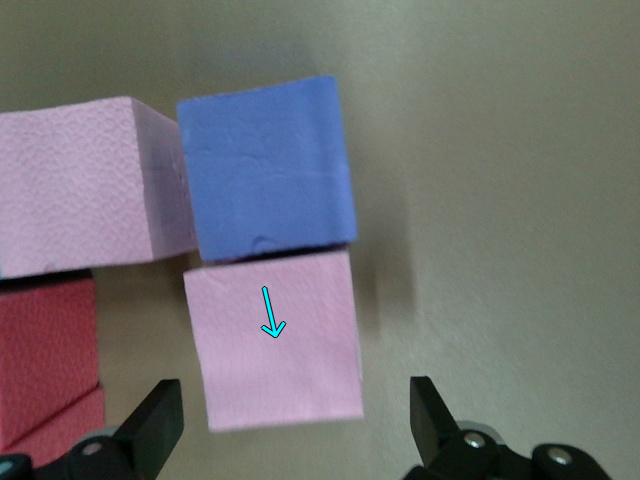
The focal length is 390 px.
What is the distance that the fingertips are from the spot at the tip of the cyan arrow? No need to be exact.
roughly 36 mm
